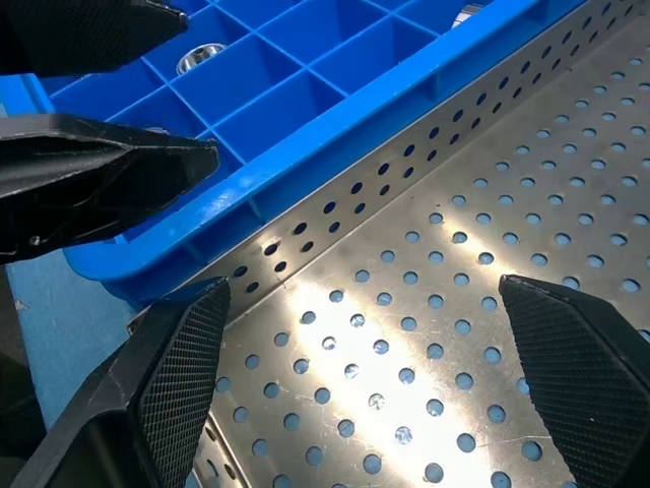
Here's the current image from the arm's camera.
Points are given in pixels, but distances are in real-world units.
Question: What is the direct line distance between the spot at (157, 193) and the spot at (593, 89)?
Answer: 25.7cm.

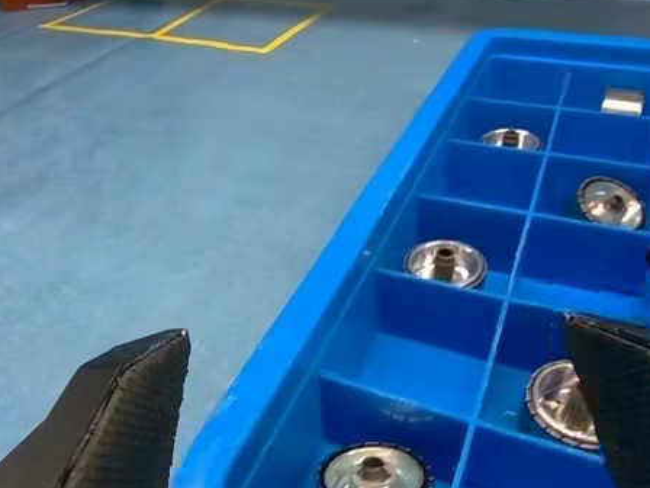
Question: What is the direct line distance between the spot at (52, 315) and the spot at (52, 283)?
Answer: 3.3cm.

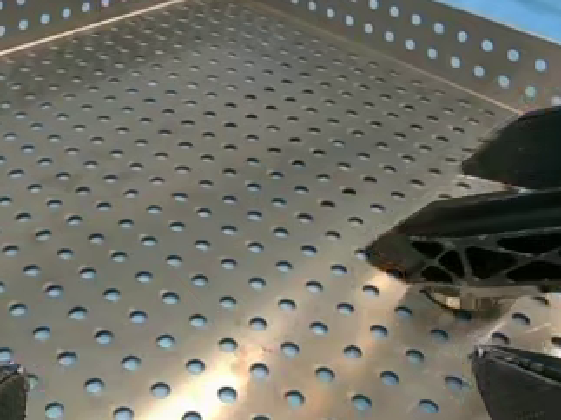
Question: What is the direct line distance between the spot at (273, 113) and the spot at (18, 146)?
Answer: 13.5cm.

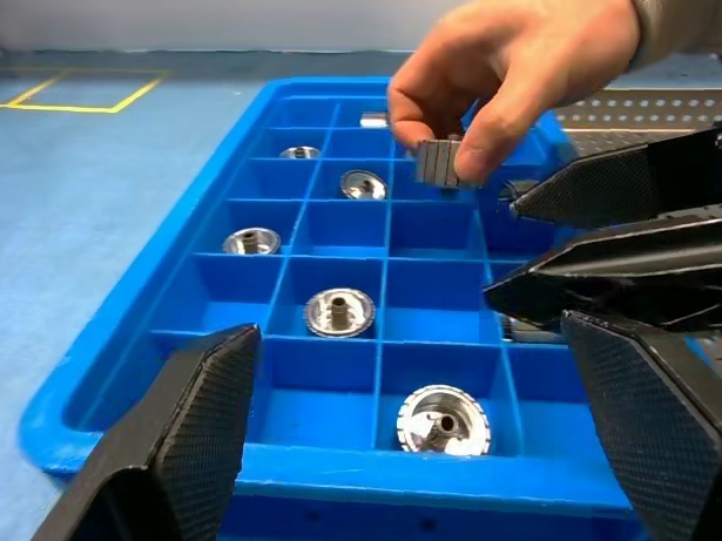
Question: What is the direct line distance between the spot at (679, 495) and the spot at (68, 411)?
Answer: 16.1cm.

